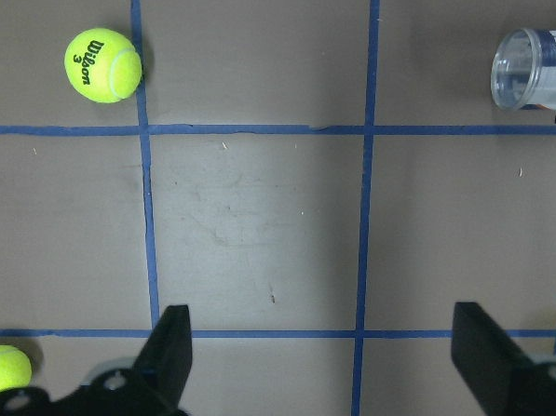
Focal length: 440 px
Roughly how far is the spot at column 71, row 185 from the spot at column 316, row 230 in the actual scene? 27.2 centimetres
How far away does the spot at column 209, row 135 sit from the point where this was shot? 46.5 centimetres
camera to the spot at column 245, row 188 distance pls 47.8 centimetres
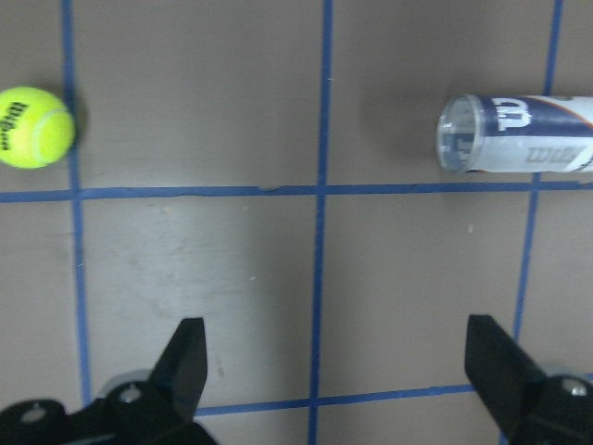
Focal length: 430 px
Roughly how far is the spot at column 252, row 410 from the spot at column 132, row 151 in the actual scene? 30.6 centimetres
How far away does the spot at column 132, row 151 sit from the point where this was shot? 41.7 centimetres
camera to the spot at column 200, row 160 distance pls 42.7 centimetres
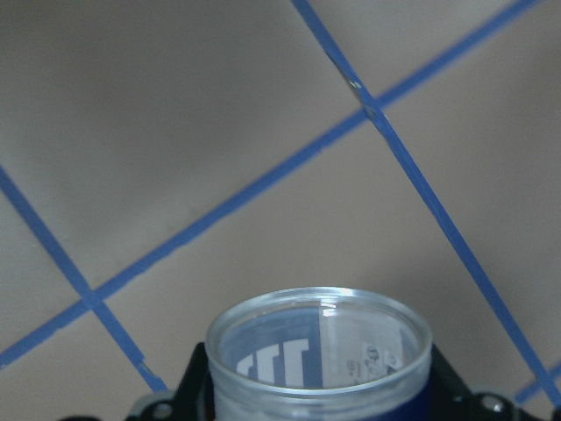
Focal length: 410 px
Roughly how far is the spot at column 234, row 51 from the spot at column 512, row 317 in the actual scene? 28.4 centimetres
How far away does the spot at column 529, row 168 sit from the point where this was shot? 30.4 centimetres
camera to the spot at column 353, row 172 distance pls 29.3 centimetres
